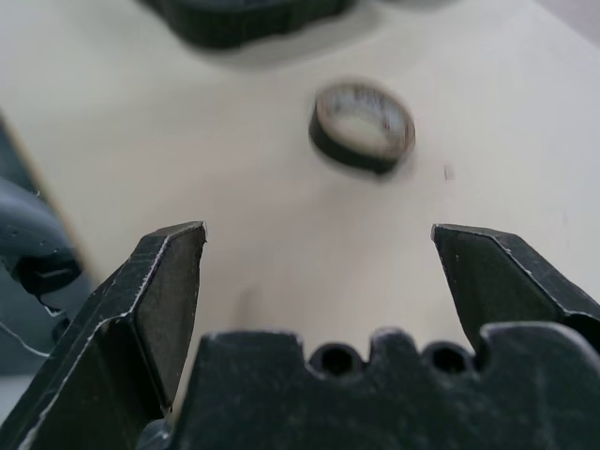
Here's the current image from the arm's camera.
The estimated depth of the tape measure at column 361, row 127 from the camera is 19 cm.
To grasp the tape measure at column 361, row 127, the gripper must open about 5 cm.
